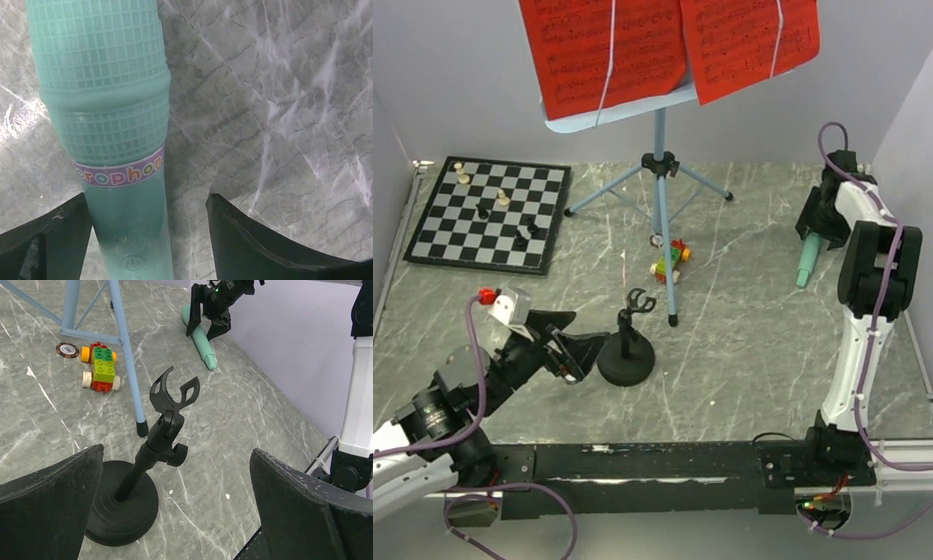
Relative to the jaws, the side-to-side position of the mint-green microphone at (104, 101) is 1.0 cm left.
